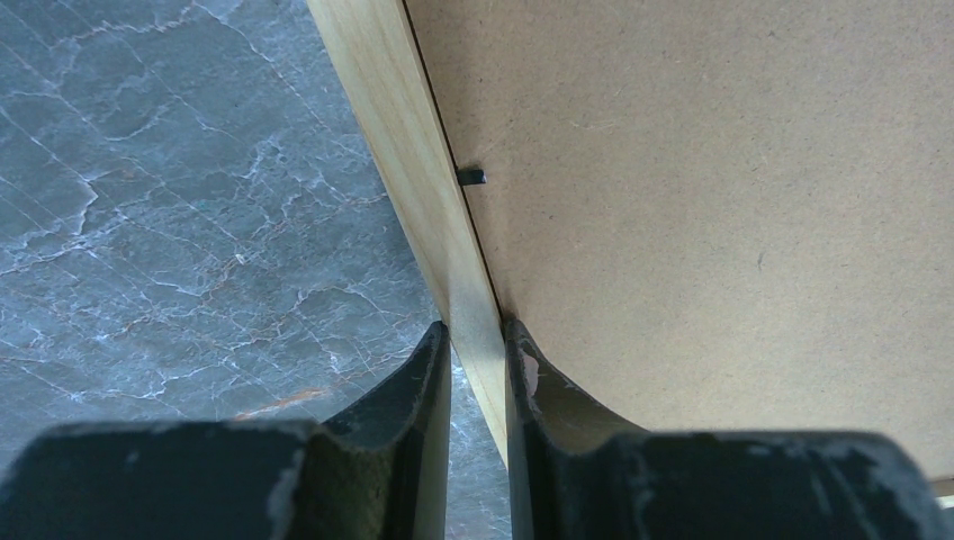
- i need the depth for the wood strip seen at (362, 25)
Use centimetres. Answer in JSON.
- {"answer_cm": 9.5}
- Tell me how much farther the gripper must advance to line up with the brown backing board seen at (710, 140). Use centimetres. Answer in JSON.
- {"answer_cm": 1.8}
- The wood strip seen at (362, 25), left of the hand or right of it? Answer in JSON.
- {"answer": "left"}
- Is the brown backing board seen at (710, 140) on the gripper's right or left side? Answer in JSON.
- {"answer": "right"}
